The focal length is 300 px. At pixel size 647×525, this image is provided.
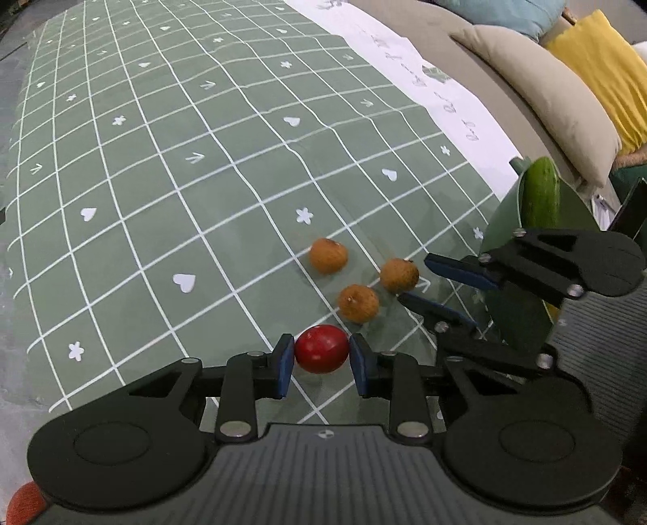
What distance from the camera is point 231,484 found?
4.3 cm

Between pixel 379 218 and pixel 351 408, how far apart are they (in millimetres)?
150

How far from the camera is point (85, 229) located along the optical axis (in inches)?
6.95

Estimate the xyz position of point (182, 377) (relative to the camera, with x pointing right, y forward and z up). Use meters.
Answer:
(-0.045, 0.083, -0.034)

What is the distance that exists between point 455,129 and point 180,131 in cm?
32.0

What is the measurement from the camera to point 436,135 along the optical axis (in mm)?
314

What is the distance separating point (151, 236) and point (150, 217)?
0.017 metres

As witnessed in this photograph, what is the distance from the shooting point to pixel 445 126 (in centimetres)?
32.8

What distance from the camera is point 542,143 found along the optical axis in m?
0.421

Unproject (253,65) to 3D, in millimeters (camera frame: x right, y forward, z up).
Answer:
(-82, 281, 233)

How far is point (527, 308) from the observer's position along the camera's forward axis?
0.570 ft

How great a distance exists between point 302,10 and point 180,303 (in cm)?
50.7

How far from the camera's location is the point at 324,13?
0.385m

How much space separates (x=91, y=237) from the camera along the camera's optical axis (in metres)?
0.176

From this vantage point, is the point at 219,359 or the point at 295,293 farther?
the point at 295,293

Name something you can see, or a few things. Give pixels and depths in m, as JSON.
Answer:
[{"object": "cucumber", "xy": [541, 198], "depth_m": 0.197}, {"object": "white cloth strip", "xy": [425, 81], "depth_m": 0.363}, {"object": "small red fruit", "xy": [321, 348], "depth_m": 0.138}, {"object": "green checked cloth", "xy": [182, 161], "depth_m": 0.217}, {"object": "green colander bowl", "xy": [507, 225], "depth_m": 0.194}]

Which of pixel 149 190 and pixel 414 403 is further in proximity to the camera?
pixel 149 190

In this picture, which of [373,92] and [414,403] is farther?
[373,92]
